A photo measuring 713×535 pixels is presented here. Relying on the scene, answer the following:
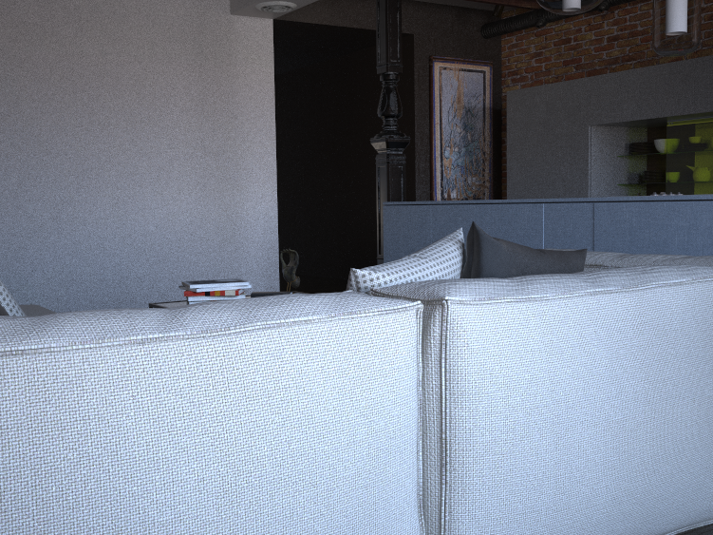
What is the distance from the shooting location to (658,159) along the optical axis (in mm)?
7161

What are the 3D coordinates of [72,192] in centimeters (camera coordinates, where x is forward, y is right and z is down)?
(632, -216, -57)

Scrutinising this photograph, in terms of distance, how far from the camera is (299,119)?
9888mm

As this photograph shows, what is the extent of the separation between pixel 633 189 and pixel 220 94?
355cm

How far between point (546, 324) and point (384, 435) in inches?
18.4

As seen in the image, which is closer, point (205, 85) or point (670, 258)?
point (670, 258)

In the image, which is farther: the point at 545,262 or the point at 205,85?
the point at 205,85

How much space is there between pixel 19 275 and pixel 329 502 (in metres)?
5.27

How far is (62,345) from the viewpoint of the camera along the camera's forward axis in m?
1.27

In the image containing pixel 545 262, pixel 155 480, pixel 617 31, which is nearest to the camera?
pixel 155 480

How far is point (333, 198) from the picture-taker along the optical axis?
936cm

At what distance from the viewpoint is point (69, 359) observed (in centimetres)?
127

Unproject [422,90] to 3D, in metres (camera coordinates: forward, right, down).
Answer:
(8.09, 0.62, -1.69)

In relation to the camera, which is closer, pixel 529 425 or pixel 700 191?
pixel 529 425

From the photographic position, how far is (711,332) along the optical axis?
6.94 ft

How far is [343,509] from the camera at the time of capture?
1.50 m

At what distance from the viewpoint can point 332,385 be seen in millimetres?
1506

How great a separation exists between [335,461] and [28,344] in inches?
22.3

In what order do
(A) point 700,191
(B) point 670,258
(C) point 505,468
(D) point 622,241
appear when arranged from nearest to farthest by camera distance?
1. (C) point 505,468
2. (B) point 670,258
3. (D) point 622,241
4. (A) point 700,191

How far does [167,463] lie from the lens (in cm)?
132

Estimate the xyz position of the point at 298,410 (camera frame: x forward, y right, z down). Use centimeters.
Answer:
(146, -10, 25)

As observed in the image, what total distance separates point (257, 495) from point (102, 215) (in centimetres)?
542

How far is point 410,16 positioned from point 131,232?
11.1ft
